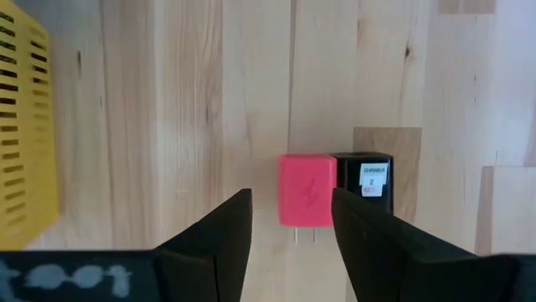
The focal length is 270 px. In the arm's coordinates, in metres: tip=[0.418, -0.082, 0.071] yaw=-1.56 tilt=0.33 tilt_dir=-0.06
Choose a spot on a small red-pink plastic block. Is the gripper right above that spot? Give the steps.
Small red-pink plastic block: at (306, 190)
Going straight down, the gripper lands at: (286, 186)
Offset right in the image ≈ 0.011 m
Offset up in the image ≈ -0.003 m
Image right, in the arm's axes = (cos(yaw), sin(yaw)) = (cos(-1.56), sin(-1.56)) = (0.011, -1.000)
Image up, in the arm's axes = (-sin(yaw), cos(yaw)) = (1.000, 0.011)
Move = offset right × image right + offset up × image up = 0.011 × (0.011, -1.000) + (-0.003) × (1.000, 0.011) = (-0.003, -0.011) m
New position = tip + move = (0.418, -0.082) + (-0.003, -0.011) = (0.415, -0.093) m
Distance to move = √((-0.003)² + (-0.011)²) = 0.011 m
Lined up (within 0.02 m)? 0.011 < 0.02, so yes
